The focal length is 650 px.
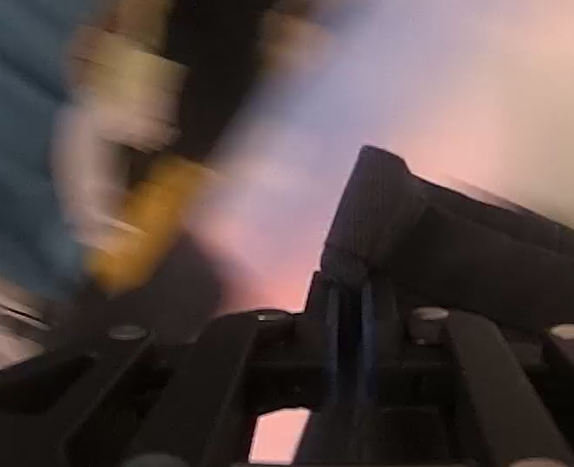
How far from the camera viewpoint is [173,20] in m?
1.03

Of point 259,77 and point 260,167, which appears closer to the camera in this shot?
point 260,167

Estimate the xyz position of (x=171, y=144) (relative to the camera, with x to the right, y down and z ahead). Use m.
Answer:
(-0.190, -0.142, 1.049)

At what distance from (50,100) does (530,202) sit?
1.35 metres

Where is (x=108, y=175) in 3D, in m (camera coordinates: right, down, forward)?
(-0.323, -0.098, 1.147)

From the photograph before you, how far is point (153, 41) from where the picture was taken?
3.432 ft

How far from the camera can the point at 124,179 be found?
1.14m

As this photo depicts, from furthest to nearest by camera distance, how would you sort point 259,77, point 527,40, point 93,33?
point 93,33
point 259,77
point 527,40

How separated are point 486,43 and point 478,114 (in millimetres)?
49

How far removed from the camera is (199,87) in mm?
965

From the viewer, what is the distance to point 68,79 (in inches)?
55.77

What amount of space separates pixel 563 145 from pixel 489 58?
0.278 ft

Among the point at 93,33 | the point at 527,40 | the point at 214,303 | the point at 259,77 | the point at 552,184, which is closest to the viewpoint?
the point at 552,184

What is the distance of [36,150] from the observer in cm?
146.7

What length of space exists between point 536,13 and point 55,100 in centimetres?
130.7

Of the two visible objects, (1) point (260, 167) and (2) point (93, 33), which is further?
(2) point (93, 33)

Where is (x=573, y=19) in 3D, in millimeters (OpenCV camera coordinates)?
(151, -110, 305)

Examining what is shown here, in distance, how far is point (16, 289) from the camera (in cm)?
128.4

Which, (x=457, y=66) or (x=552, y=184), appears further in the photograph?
(x=457, y=66)

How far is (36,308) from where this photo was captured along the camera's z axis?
1.28 m

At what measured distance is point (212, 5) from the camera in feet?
3.30

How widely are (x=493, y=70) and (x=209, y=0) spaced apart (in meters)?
0.77

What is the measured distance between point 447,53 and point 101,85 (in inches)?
35.36
